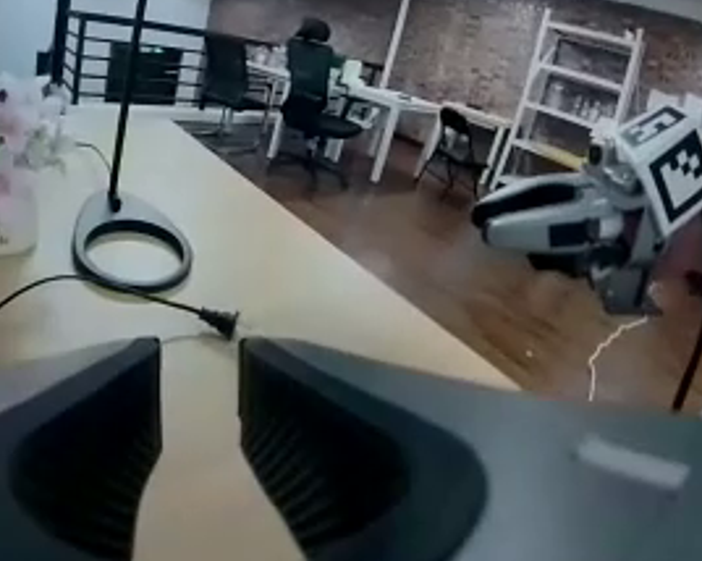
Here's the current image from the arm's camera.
Please tell me the depth of the surface at (x=506, y=79) as seen from the camera. Reply in plain English.
Relative to the camera, the surface at (x=506, y=79) sits at a depth of 4.19m.
does the camera sit more than 1.3m from the surface at (x=386, y=132)
Answer yes or no.
Yes.
The surface at (x=391, y=250) is how far from the camera? Reply in plain English.
Relative to the camera, the surface at (x=391, y=250) sits at a depth of 2.41m.
